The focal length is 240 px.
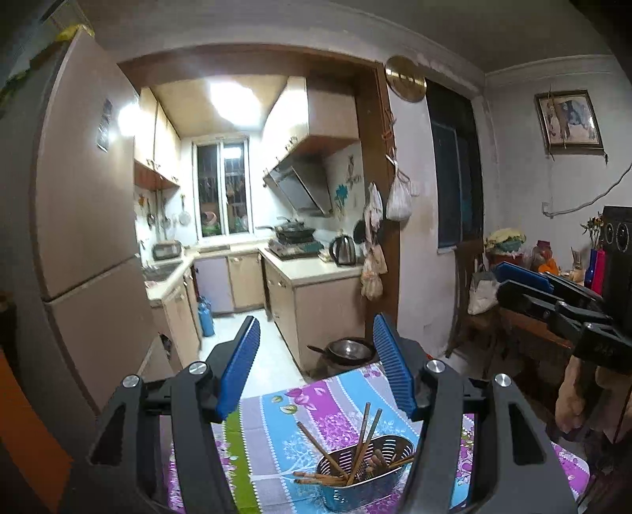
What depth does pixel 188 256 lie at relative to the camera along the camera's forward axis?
8.216 feet

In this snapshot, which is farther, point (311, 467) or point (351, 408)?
point (351, 408)

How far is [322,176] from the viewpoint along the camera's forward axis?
204.3cm

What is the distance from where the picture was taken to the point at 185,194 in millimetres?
2699

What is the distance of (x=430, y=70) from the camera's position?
1.256 meters

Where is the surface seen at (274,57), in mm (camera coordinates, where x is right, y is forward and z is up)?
(-227, 941, 1083)

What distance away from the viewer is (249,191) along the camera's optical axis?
3115mm

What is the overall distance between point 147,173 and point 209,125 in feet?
3.990

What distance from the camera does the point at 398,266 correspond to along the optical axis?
1365 millimetres

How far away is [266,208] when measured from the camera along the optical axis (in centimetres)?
314.6

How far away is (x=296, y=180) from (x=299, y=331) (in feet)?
4.323

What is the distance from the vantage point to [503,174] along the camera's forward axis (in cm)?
164.0

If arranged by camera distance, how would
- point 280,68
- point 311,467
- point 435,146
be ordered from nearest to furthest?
1. point 311,467
2. point 280,68
3. point 435,146

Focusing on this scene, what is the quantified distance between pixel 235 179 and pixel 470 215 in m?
2.824

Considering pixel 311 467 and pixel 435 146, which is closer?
pixel 311 467

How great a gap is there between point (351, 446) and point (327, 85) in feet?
5.720

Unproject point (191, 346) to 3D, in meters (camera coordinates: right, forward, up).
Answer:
(-0.992, 1.656, -0.671)

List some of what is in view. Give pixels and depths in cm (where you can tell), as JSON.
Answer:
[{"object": "basket", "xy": [367, 490]}, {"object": "chopsticks", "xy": [363, 446], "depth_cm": 28.3}]
